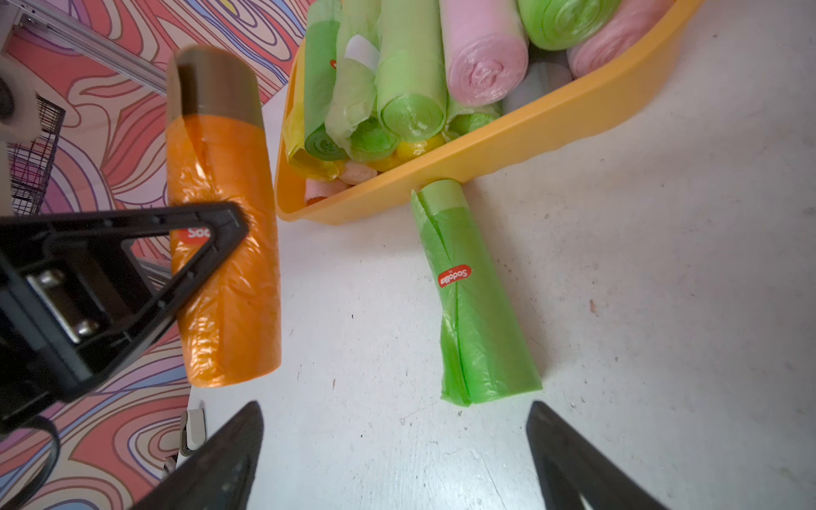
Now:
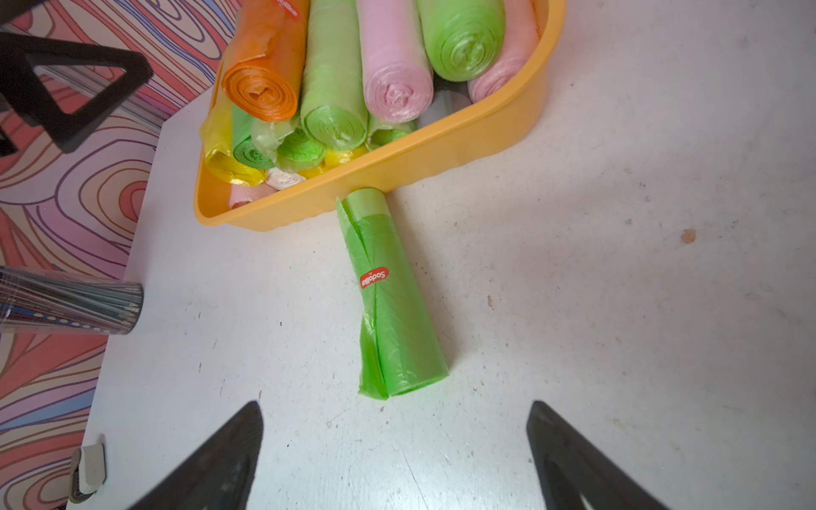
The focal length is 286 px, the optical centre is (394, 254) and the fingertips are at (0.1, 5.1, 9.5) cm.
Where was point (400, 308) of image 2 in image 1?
[485, 310]
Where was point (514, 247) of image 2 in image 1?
[626, 243]
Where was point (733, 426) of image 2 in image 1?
out of view
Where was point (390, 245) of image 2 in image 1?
[471, 241]
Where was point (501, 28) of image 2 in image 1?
out of view
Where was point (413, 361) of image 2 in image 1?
[502, 370]
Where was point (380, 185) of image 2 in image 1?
[458, 175]
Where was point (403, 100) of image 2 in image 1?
[490, 79]
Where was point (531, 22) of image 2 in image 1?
out of view
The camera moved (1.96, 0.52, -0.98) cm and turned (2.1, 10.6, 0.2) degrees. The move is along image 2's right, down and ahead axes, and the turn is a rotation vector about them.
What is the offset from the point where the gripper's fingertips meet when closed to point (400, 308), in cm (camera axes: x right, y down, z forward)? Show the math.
Same point in image 1: (485, 310)
Lens distortion: small
With the camera's turn undone = (485, 310) rotated by (-2.1, -10.6, -0.2) degrees = (430, 318)
Parallax in x = 430 - 400 = 30 px
Pixels from centre = 430 - 394 = 36 px
Depth = (focal length * move right - pixels from centre * move ahead) / parallax = (286 * 1.96 - 36 * (-0.98)) / 30 = (560.56 - (-35.28)) / 30 = 595.84 / 30 = 19.9 cm
Right of the camera: about 0.5 cm
Down from the camera: about 3.5 cm
Offset = (right, down, depth) - fingertips = (0.5, 3.5, 19.9) - (0.1, 5.1, 9.5) = (0.4, -1.6, 10.4) cm
Would the fingertips close on that exact spot? no
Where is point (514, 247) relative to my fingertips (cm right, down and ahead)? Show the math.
Same point in image 1: (626, 243)
Lens distortion: small
With the camera's turn undone = (626, 243) rotated by (-2.1, -10.6, -0.2) degrees = (549, 254)
Parallax in x = 549 - 514 = 35 px
Pixels from centre = 549 - 394 = 155 px
Depth = (focal length * move right - pixels from centre * move ahead) / parallax = (286 * 1.96 - 155 * (-0.98)) / 35 = (560.56 - (-151.9)) / 35 = 712.46 / 35 = 20.4 cm
Right of the camera = (x - centre x) * depth / focal length = (514 - 394) * 20.4 / 286 = 8.6 cm
Down from the camera = (y - centre y) * depth / focal length = (247 - 254) * 20.4 / 286 = -0.5 cm
Offset = (right, down, depth) - fingertips = (8.6, -0.5, 20.4) - (0.1, 5.1, 9.5) = (8.5, -5.6, 10.9) cm
Would the fingertips close on that exact spot? no
